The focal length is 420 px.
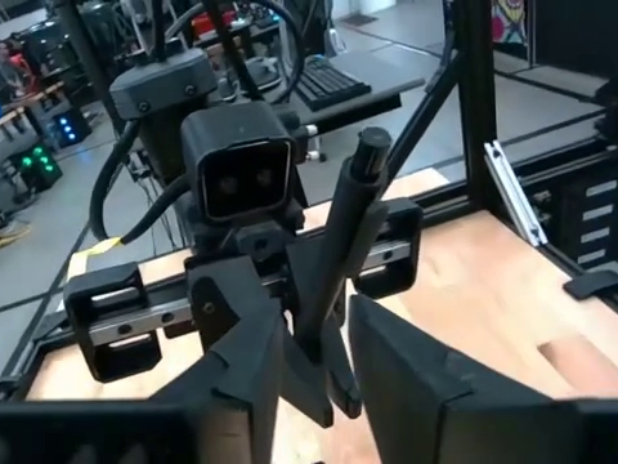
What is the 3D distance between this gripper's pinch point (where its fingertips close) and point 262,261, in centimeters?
11.3

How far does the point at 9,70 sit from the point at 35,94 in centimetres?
34.0

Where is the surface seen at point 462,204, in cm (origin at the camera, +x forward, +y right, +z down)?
(66.2, 23.4, -4.2)

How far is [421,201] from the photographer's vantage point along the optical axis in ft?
2.268

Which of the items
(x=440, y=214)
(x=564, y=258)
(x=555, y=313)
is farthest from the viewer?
(x=440, y=214)

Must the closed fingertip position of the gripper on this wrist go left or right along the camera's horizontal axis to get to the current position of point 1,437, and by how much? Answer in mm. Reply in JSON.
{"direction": "left", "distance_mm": 27}

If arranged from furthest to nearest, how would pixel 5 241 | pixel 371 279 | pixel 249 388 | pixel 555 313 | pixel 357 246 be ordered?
1. pixel 5 241
2. pixel 555 313
3. pixel 371 279
4. pixel 357 246
5. pixel 249 388

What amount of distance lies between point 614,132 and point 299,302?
68.1 centimetres

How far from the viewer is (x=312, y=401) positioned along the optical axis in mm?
164

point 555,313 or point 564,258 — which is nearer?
point 555,313

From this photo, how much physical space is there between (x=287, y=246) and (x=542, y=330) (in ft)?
1.191

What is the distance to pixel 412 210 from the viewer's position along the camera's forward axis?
0.775 ft

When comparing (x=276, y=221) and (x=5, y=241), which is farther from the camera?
(x=5, y=241)

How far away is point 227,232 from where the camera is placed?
22.5 centimetres

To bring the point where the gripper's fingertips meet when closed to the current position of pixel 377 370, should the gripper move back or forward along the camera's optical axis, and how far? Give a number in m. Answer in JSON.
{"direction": "back", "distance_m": 0.027}

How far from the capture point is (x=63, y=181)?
445.7 centimetres

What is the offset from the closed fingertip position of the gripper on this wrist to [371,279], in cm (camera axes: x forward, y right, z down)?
(14.1, 3.6, 0.8)

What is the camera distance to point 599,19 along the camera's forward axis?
2840 millimetres

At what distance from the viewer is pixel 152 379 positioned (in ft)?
1.737

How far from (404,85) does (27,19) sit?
17.235 ft

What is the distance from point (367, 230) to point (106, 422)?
10.0 centimetres

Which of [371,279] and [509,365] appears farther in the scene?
[509,365]

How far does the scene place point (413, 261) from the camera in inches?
10.00

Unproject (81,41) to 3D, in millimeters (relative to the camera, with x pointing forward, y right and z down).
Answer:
(941, -539, -451)

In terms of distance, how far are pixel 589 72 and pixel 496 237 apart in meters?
3.191

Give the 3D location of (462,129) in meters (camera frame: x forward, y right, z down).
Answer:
(0.605, 0.214, -0.144)

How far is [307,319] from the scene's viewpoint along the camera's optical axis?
0.165 m
